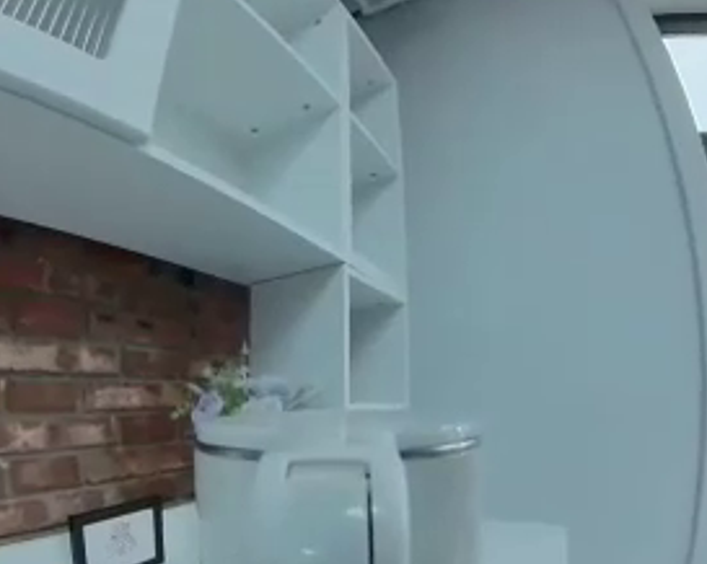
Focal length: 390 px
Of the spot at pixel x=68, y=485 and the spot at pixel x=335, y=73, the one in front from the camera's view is the spot at pixel x=68, y=485.
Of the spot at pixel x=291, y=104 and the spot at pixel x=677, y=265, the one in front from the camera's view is the spot at pixel x=291, y=104.
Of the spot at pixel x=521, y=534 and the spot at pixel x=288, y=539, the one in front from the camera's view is the spot at pixel x=288, y=539.
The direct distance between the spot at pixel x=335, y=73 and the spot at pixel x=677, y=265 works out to 98.9 cm.
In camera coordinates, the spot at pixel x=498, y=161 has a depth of 125.1 cm.
